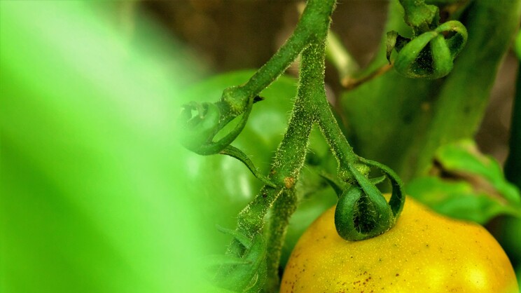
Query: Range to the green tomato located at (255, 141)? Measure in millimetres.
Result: 345 millimetres
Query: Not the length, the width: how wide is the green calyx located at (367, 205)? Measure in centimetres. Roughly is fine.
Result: 2 centimetres
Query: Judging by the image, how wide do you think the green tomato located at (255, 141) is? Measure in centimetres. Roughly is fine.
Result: 6 centimetres
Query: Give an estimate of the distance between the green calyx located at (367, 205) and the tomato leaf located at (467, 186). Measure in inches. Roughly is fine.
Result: 1 inch
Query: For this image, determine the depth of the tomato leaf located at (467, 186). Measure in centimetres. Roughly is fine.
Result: 27 centimetres
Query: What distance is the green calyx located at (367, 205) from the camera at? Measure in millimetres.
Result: 275 millimetres
